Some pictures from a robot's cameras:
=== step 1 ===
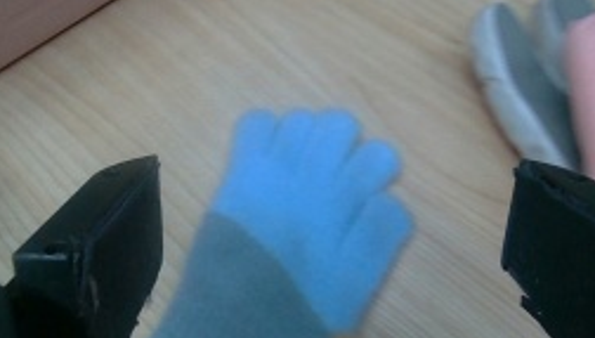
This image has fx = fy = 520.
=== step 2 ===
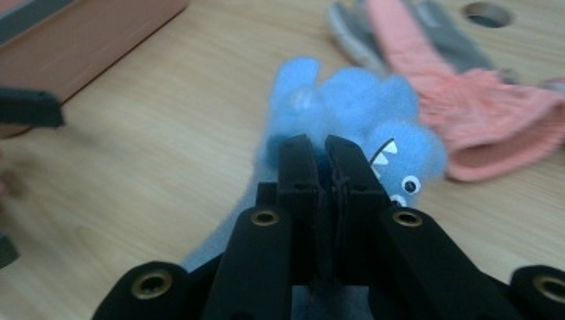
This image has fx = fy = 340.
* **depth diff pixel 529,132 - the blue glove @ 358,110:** 5 inches.
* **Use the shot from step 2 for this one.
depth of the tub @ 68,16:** 11 inches.
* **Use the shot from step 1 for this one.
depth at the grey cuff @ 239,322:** 7 inches.
